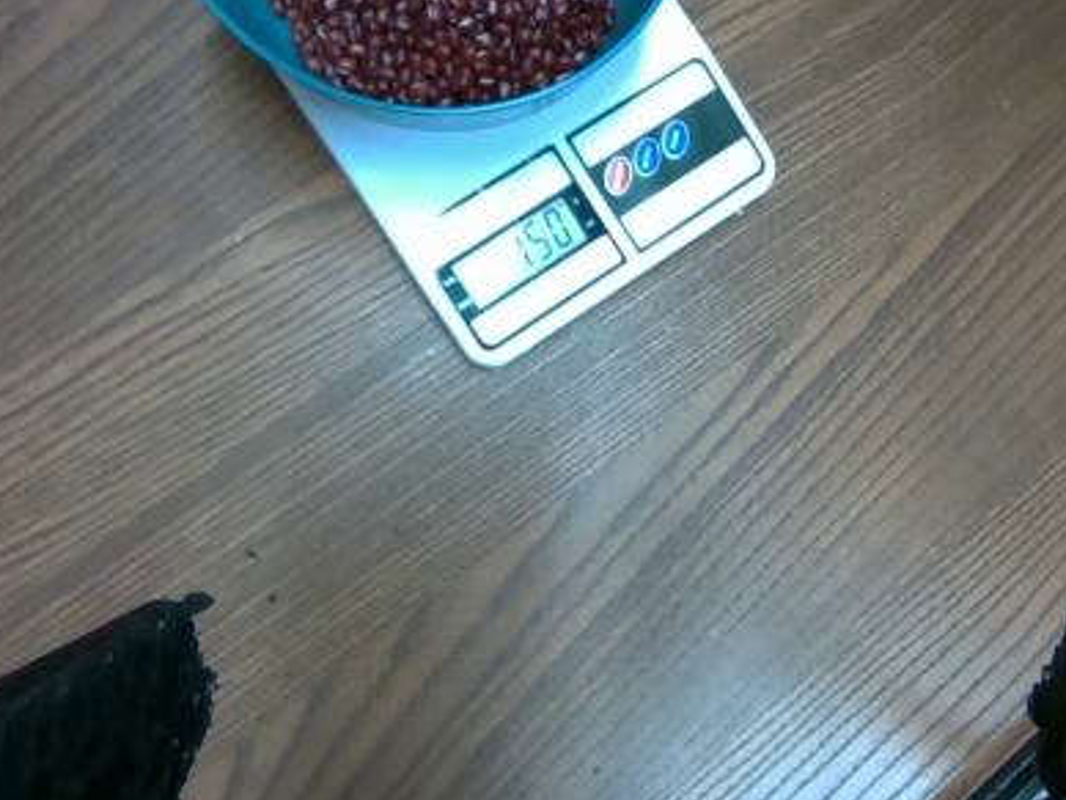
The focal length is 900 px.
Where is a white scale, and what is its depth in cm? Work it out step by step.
Position in the image: (534, 210)
Edge pixels: (386, 231), (693, 27)
Size in pixels = sqrt((693 - 386)**2 + (231 - 27)**2) = 369 px
Real size ~ 15.2 cm
Distance = focal length * real size / size in pixels = 900 * 15.2 / 369 = 37.1 cm
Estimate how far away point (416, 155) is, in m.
0.35
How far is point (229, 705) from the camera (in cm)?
33.3
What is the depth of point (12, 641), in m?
0.32
